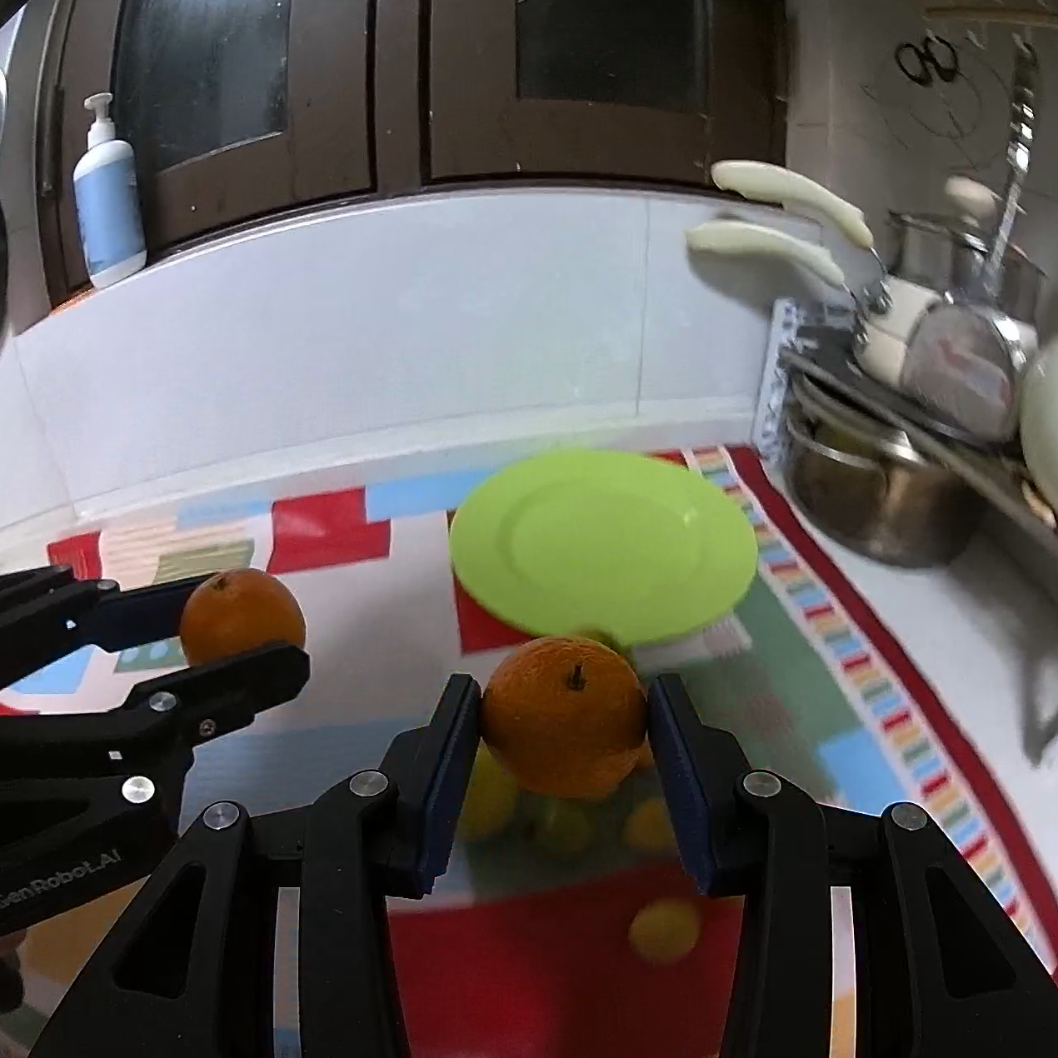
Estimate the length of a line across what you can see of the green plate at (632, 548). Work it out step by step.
Real size ≈ 21.8 cm
Edges: (451, 529), (757, 562)
Size in pixels = sqrt((757 - 451)^2 + (562 - 529)^2) = 308 px
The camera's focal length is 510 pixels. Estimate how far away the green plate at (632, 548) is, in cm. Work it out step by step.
Depth = focal length * real size / size in pixels = 510 * 21.8 / 308 = 36.1 cm
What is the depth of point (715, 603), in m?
0.312
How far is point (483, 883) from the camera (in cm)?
19.3
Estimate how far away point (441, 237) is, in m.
0.327
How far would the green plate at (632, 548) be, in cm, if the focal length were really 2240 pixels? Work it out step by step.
Depth = focal length * real size / size in pixels = 2240 * 21.8 / 308 = 158.5 cm
